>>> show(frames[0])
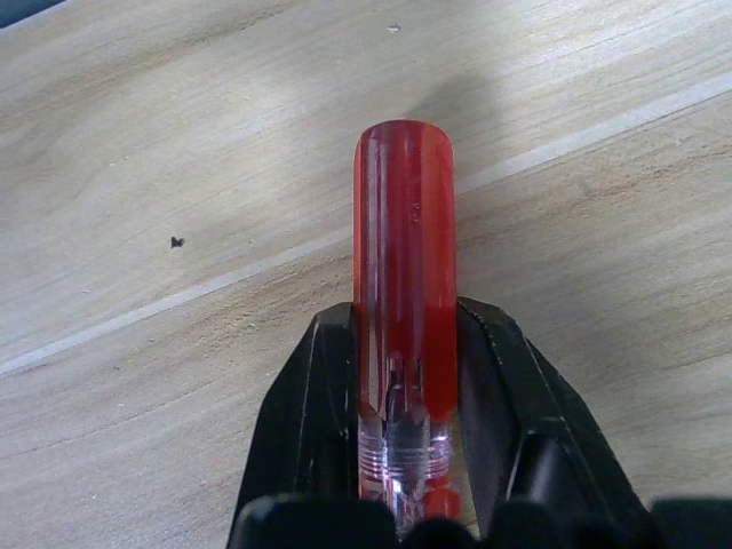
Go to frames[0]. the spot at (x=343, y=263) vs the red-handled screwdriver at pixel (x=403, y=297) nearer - the red-handled screwdriver at pixel (x=403, y=297)
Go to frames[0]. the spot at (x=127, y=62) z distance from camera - 13 centimeters
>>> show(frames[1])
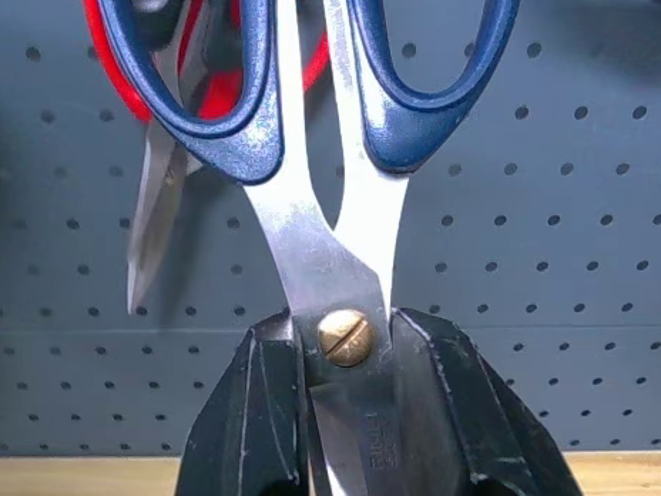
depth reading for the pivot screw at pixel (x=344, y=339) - 10 centimeters
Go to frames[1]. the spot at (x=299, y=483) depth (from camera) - 6 centimeters
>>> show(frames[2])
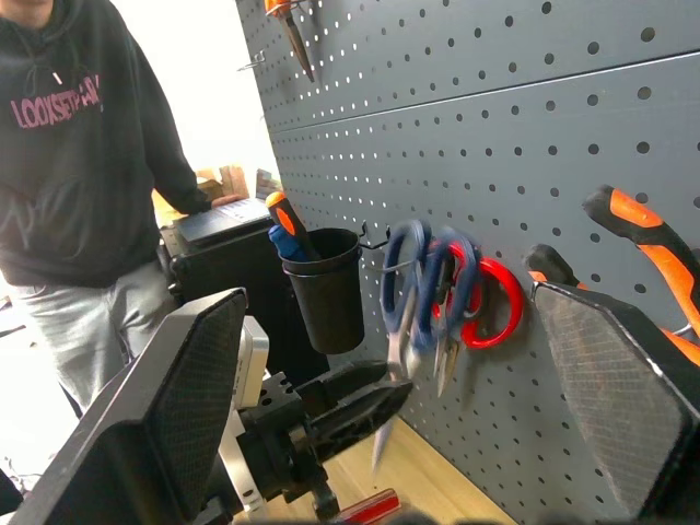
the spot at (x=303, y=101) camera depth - 56 centimeters
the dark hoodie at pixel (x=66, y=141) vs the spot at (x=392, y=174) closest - the spot at (x=392, y=174)
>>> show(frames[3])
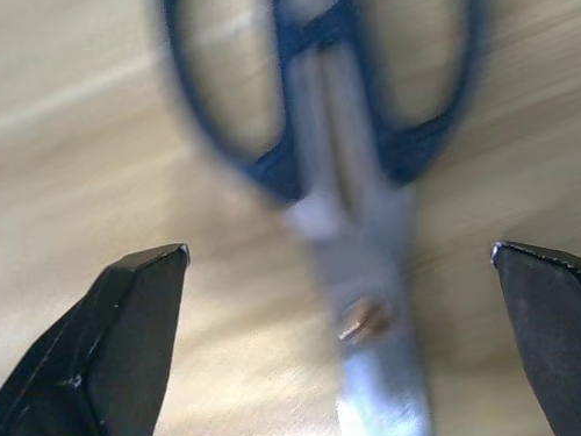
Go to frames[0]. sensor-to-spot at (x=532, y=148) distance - 11 centimeters
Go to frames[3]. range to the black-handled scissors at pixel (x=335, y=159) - 11 centimeters
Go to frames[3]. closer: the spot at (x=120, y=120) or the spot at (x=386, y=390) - the spot at (x=386, y=390)
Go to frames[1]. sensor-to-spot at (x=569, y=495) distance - 6 centimeters
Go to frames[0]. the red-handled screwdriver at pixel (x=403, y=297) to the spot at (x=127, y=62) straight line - 11 centimeters
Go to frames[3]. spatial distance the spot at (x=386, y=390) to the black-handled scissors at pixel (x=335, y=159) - 6 centimeters
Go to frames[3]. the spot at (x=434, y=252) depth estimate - 11 centimeters
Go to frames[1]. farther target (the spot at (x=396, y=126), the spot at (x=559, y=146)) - the spot at (x=559, y=146)
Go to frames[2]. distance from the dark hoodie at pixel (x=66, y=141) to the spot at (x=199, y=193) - 28 centimeters
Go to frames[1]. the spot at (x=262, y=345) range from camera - 9 centimeters
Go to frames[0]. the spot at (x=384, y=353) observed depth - 9 centimeters
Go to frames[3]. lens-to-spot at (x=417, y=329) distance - 11 centimeters
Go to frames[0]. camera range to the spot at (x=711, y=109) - 11 centimeters
